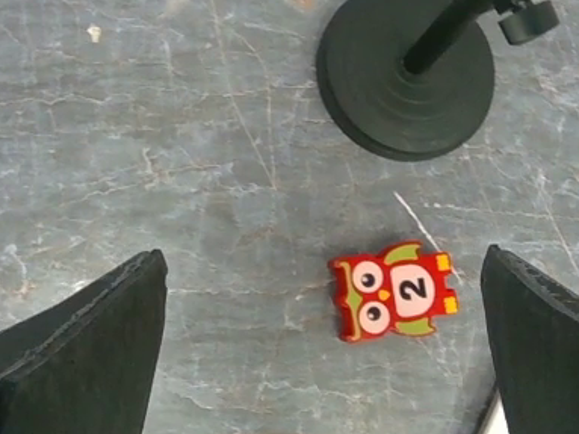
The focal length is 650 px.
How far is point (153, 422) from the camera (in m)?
0.348
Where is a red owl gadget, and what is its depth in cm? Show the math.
Location: (392, 294)
Edge pixels: (335, 301), (447, 283)
Apparent size = sqrt((447 - 335)^2 + (301 - 283)^2) = 113 px
True size: about 6.7 cm
Distance = focal length * true size / apparent size = 650 * 6.7 / 113 = 38.5 cm
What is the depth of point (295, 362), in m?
0.371
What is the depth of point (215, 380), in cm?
35.9
